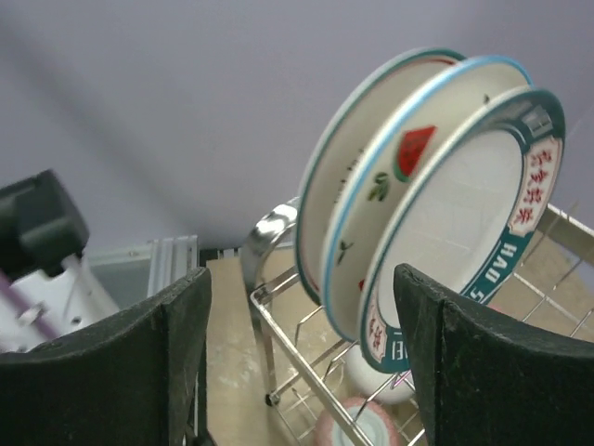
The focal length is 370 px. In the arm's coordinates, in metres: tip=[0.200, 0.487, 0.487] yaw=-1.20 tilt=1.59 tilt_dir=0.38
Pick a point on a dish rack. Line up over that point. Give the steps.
Dish rack: pixel (560, 229)
Going straight down, the gripper lands at: (300, 363)
Error right in the image ≈ 0.224 m
Error up in the image ≈ 0.117 m
Image right, in the arm's axes = (cos(yaw), sin(yaw)) = (cos(-1.20), sin(-1.20)) = (0.362, -0.932)
Image up, in the arm's axes = (-sin(yaw), cos(yaw)) = (0.932, 0.362)
Move = error right * image right + error up * image up = 0.224 * (0.362, -0.932) + 0.117 * (0.932, 0.362) = (0.190, -0.166) m
New position = tip + move = (0.200, 0.487) + (0.190, -0.166) = (0.390, 0.321) m
Distance to move = sqrt(0.190^2 + (-0.166)^2) = 0.252 m
Lined up already (within 0.02 m)? 0.252 >= 0.02, so no
